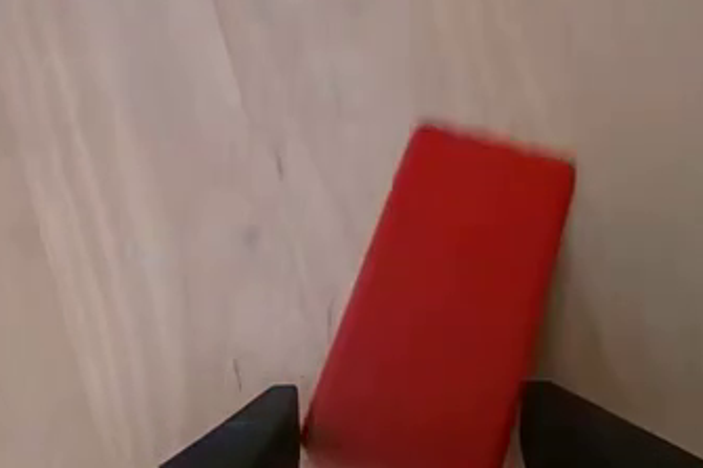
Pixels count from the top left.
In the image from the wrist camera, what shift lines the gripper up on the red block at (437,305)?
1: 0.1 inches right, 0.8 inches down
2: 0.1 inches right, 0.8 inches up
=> 2
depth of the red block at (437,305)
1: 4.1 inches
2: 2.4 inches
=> 1
